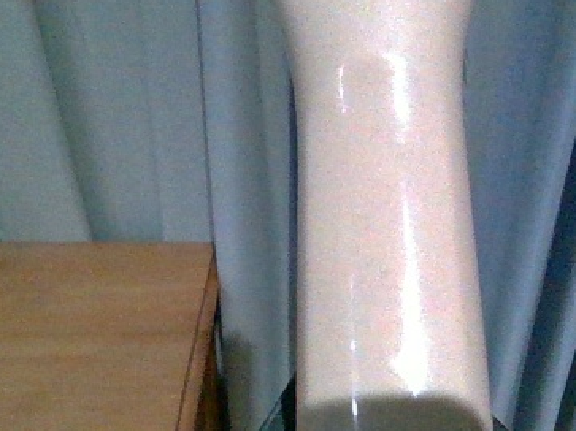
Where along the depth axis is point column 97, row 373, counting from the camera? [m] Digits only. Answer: 0.58
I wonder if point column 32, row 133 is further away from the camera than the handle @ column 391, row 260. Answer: yes
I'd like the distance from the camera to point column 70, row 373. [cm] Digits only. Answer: 58
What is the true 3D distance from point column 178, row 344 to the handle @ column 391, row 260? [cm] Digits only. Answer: 58
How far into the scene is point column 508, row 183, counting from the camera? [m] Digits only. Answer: 0.75
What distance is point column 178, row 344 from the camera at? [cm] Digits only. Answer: 63
